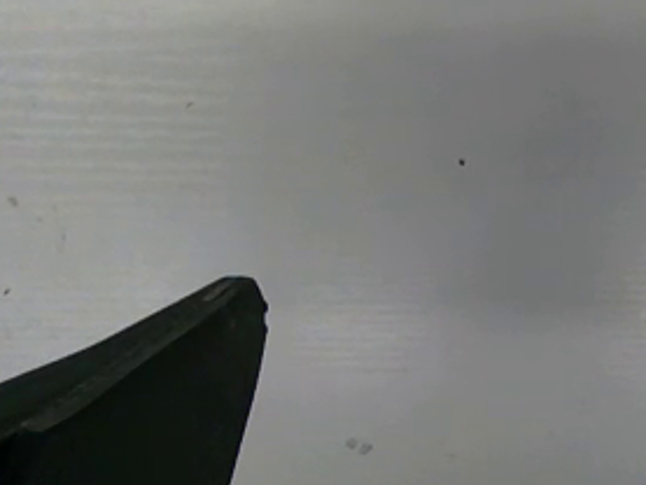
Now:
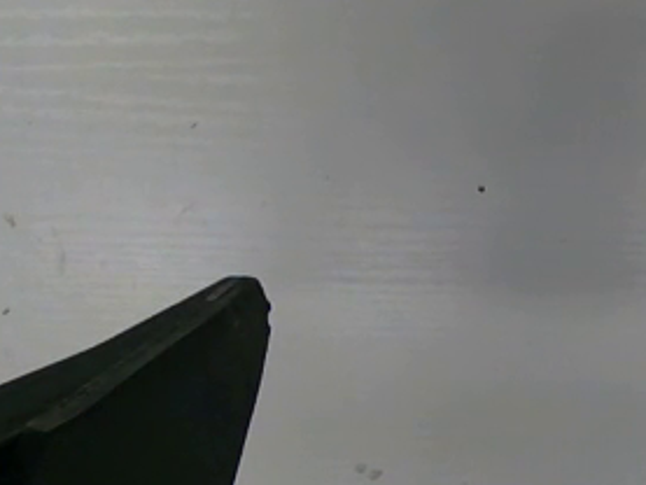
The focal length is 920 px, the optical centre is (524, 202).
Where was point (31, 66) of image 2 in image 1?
[36, 50]
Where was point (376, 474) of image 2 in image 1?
[367, 450]
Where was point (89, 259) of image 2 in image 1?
[89, 238]
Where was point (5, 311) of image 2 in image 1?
[6, 291]
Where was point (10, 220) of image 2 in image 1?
[13, 200]
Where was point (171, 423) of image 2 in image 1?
on the gripper
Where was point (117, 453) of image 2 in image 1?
on the gripper
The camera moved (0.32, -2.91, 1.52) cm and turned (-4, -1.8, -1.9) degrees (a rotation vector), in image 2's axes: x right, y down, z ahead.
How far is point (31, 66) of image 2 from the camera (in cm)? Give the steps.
Same point in image 1: (36, 50)
Lens distortion: small
With the camera's turn undone = (36, 50) rotated by (4, 1.8, 1.9) degrees = (72, -30)
Parallax in y = -30 - 66 = -96 px
Pixels from centre = -30 - 202 = -232 px
Depth = (focal length · move down - pixels from centre · move ahead) / parallax = (920 · (-2.91) - (-232) · 1.52) / (-96) = (-2677.2 - (-352.64)) / (-96) = -2324.56 / (-96) = 24.2 cm
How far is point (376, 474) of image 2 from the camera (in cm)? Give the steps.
Same point in image 1: (367, 450)
Lens distortion: small
With the camera's turn undone = (367, 450) rotated by (4, 1.8, 1.9) degrees = (392, 377)
Parallax in y = 377 - 474 = -97 px
Pixels from centre = 377 - 202 = 175 px
Depth = (focal length · move down - pixels from centre · move ahead) / parallax = (920 · (-2.91) - 175 · 1.52) / (-97) = (-2677.2 - 266) / (-97) = -2943.2 / (-97) = 30.3 cm
